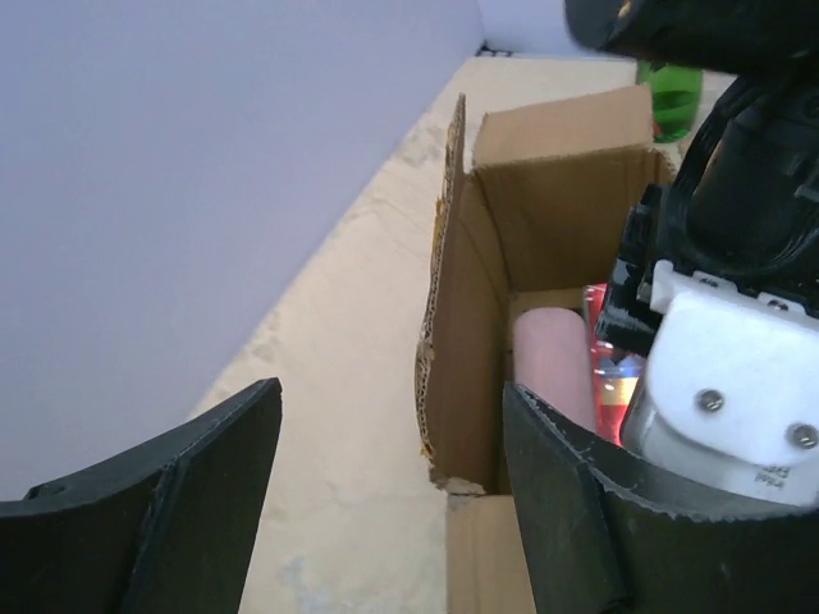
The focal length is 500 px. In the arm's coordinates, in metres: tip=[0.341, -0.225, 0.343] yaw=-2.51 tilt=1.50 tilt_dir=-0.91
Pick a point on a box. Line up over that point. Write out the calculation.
Box: pixel (530, 223)
Where the gripper would land: (568, 572)
Offset right in the picture ≈ 0.033 m, after correcting for the viewing angle (in raw pixels, the point is left of the landing spot)
Offset up in the picture ≈ 0.270 m
Picture right, in the arm's axes = (cos(yaw), sin(yaw)) = (cos(-2.51), sin(-2.51)) = (-0.807, -0.590)
Picture up, in the arm's axes = (-sin(yaw), cos(yaw)) = (0.590, -0.807)
Move = offset right * picture right + offset up * picture up = 0.033 * (-0.807, -0.590) + 0.270 * (0.590, -0.807) = (0.133, -0.237) m
New position = tip + move = (0.341, -0.225) + (0.133, -0.237) = (0.474, -0.462) m
Distance to move = sqrt(0.133^2 + (-0.237)^2) = 0.272 m
Lined up to begin with (within 0.02 m)? 0.272 >= 0.02, so no
